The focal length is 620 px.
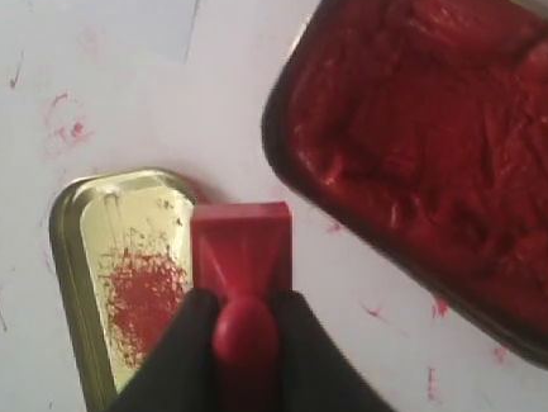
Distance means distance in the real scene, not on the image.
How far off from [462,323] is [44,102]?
19.7cm

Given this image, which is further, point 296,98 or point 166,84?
point 166,84

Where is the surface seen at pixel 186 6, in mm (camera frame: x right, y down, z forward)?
(-33, -76, 237)

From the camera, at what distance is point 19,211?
0.965 ft

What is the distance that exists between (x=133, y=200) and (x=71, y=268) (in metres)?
0.050

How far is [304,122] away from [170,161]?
80mm

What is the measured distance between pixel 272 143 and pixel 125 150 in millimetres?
90

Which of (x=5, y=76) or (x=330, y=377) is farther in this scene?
(x=5, y=76)

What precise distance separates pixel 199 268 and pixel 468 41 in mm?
102

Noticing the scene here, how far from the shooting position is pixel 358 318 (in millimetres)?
222

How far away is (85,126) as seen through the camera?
0.267 meters

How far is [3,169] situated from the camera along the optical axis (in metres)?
0.295

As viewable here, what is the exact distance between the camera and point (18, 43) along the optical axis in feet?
0.909

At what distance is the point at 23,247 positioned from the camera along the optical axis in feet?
0.974

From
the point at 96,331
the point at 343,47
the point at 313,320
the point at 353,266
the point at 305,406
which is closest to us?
the point at 305,406

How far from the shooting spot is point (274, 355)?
98 mm

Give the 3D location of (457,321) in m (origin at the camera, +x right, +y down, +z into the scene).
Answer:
(0.059, 0.037, 0.207)

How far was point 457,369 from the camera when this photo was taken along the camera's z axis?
209 mm

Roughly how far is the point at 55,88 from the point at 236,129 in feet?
0.308

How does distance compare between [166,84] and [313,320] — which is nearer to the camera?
[313,320]

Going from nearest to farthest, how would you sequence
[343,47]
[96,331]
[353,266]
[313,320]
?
[313,320], [343,47], [353,266], [96,331]

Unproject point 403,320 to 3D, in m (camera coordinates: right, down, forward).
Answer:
(0.043, 0.038, 0.215)

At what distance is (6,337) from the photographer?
0.314 metres
